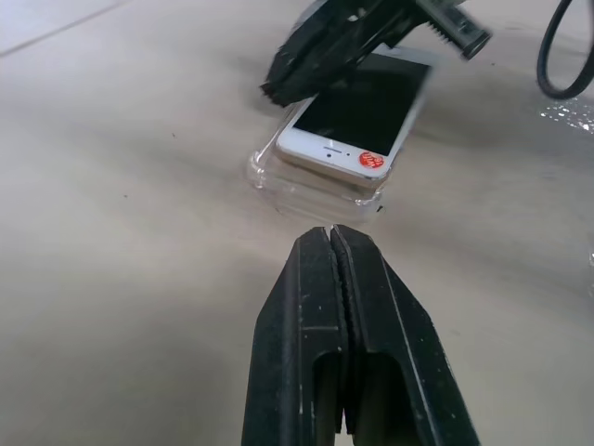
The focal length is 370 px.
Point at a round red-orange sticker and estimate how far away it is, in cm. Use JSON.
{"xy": [369, 160], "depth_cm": 16.1}
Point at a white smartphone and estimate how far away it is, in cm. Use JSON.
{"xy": [349, 130], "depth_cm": 17.1}
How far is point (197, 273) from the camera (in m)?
0.127
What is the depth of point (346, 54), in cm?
17.0
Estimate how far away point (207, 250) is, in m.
0.134
